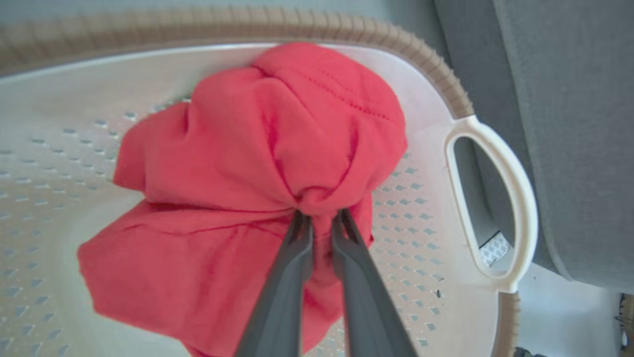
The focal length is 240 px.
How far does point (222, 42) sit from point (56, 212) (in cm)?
17.5

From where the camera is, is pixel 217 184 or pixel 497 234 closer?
pixel 217 184

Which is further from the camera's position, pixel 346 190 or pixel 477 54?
pixel 477 54

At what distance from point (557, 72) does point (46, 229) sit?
0.434 meters

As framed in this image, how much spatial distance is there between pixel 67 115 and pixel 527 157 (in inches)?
14.41

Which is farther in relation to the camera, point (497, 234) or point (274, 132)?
point (497, 234)

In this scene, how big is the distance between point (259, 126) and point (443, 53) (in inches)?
12.12

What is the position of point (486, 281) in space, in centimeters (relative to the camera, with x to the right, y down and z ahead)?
(11.1, 6.0, 15.4)

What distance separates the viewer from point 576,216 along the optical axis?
0.757 ft

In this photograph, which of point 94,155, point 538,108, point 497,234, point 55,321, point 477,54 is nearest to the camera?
point 94,155

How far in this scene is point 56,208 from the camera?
0.518ft

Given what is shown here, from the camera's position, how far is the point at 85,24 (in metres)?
0.072

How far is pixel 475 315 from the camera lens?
160 mm

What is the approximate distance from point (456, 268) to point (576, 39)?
0.717ft

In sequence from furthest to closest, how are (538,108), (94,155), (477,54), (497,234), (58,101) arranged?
1. (497,234)
2. (477,54)
3. (538,108)
4. (94,155)
5. (58,101)

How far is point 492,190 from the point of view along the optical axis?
0.307 metres

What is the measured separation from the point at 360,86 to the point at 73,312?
0.849ft

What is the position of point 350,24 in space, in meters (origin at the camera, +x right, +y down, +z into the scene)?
(0.016, -0.076, 0.110)

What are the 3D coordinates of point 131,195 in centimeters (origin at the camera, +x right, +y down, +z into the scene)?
(-14.8, 0.5, 19.0)

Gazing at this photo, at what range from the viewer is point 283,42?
10.7 centimetres

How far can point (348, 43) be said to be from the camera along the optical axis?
11.8 centimetres

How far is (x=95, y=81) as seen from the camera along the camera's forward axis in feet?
0.291

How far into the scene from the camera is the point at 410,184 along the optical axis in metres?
0.180
